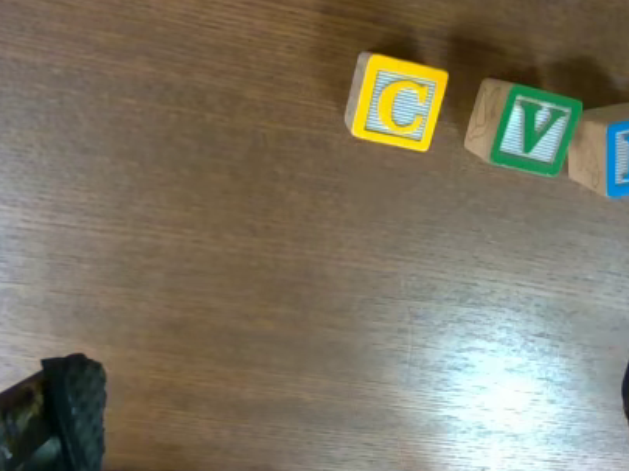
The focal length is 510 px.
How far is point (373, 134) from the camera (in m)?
0.183
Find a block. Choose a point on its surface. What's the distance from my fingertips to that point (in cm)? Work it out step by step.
Where the fingertips would meet: pixel (344, 381), depth: about 9.5 cm
Block: pixel (398, 86), depth: about 17.9 cm
Ahead = object depth - fingertip depth = 17.9 - 9.5 = 8.4 cm
Right of the fingertips: about 1.8 cm
Down from the fingertips: about -7.5 cm
Straight-line distance = sqrt(ahead^2 + right^2 + down^2) = sqrt(8.4^2 + 1.8^2 + (-7.5)^2) = 11.4 cm
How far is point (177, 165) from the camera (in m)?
0.210
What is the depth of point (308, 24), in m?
0.198
